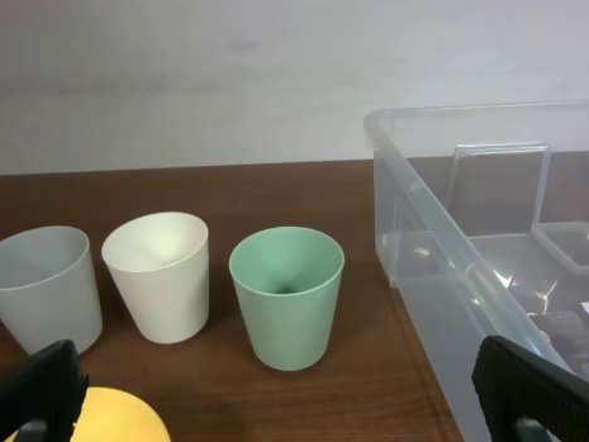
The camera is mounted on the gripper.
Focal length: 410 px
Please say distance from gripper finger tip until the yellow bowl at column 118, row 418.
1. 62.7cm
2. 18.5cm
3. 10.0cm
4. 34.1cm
2
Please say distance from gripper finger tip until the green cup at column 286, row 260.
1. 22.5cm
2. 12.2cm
1
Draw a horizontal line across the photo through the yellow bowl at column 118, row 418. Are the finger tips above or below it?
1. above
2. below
1
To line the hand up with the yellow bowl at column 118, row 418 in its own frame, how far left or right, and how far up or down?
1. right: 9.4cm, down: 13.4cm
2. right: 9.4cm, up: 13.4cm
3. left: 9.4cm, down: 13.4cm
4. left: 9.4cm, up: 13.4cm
3
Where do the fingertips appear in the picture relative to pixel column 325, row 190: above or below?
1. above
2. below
2
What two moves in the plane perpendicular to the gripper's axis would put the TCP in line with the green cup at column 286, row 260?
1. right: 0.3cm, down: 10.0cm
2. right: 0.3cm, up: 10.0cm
1
